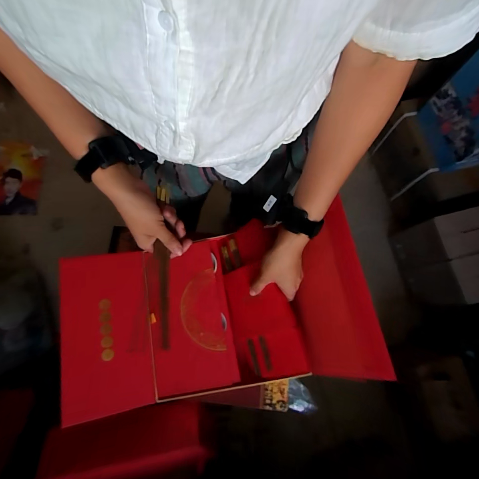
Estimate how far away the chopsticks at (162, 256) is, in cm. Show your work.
Opposite edges: (162, 184), (161, 347)
Actual span ≈ 24.5 cm
Span in pixels = √((162 − 161)² + (347 − 184)²) = 163 px
Focal length ≈ 280 px
Distance from the camera = focal length × actual span / span in pixels = 280 × 24.5 / 163 = 42.1 cm
